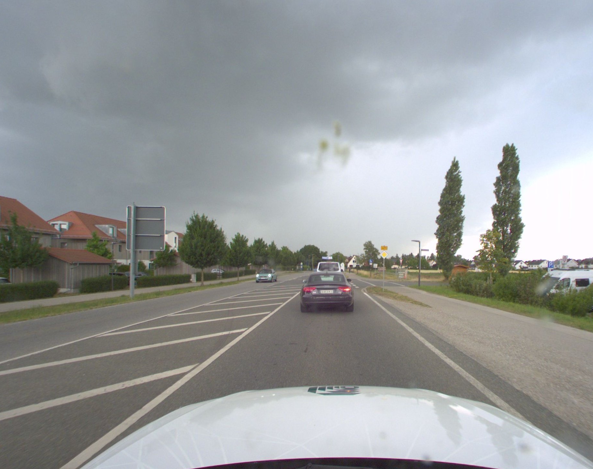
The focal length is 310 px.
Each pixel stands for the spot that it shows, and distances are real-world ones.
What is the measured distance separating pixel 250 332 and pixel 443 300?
1203cm

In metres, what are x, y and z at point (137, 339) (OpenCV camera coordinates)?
(-3.45, 2.28, 7.08)

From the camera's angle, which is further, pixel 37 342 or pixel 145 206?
pixel 145 206

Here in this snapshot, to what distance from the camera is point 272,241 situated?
69840 mm

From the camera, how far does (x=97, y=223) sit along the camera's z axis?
2171 inches

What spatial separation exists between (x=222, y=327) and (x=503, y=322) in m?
8.25

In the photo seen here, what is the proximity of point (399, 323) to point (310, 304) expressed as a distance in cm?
288

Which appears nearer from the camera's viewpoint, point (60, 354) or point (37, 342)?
point (60, 354)

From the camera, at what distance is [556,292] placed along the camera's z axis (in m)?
15.8

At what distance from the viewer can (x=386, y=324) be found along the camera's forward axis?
25.8 ft

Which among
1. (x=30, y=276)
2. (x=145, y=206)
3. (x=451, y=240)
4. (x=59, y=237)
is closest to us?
(x=145, y=206)

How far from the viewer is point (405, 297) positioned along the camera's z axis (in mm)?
16215

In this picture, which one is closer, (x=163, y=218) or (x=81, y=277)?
(x=163, y=218)

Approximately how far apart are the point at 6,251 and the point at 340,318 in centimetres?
2769

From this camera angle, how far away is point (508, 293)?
1719 cm

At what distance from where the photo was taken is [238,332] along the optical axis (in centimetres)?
750

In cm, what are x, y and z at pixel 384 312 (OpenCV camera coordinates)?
(294, 253, 990)

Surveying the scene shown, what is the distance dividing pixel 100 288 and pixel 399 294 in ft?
80.3

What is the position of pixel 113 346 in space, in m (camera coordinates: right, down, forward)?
(-3.64, 2.23, 6.51)

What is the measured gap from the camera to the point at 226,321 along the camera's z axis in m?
9.11

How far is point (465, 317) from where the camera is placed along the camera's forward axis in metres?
9.65

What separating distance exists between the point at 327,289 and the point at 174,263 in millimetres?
40859

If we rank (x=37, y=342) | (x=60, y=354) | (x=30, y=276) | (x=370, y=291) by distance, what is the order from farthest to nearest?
(x=30, y=276), (x=370, y=291), (x=37, y=342), (x=60, y=354)
